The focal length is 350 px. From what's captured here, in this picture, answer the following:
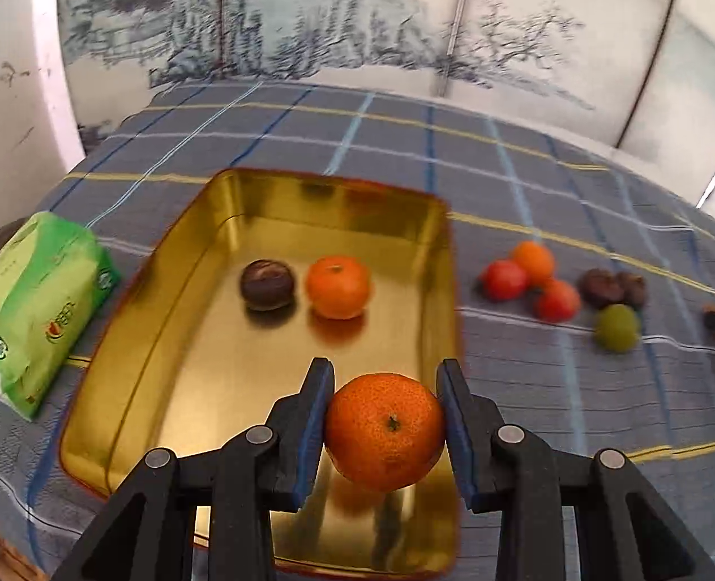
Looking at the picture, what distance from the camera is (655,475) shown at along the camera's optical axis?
14.9 cm

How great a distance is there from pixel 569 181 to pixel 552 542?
48.5 centimetres

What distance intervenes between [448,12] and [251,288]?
69.8 centimetres

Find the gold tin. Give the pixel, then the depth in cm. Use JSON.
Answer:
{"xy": [174, 375], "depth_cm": 18.6}

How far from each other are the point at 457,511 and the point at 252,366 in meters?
0.14

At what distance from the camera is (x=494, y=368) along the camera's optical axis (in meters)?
0.21

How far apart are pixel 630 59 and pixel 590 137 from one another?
0.25 metres

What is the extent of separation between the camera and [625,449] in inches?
6.53

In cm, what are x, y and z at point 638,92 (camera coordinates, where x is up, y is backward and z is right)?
(48.9, -54.1, 68.2)

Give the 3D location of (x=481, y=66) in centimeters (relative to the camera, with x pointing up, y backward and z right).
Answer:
(49.0, -61.4, 26.2)

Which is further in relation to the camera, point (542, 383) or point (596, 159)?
point (596, 159)

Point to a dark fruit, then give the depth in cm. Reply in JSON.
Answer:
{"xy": [268, 283], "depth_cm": 21.2}

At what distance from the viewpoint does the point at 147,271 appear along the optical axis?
0.577ft

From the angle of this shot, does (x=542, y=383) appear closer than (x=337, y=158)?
Yes

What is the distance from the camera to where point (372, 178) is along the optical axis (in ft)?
1.12

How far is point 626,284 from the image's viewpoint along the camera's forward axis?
0.24 m

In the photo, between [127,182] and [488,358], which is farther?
[127,182]

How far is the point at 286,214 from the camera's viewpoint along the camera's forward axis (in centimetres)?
27.6

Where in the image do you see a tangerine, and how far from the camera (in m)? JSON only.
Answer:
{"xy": [385, 428], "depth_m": 0.087}

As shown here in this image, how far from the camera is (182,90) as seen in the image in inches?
20.65
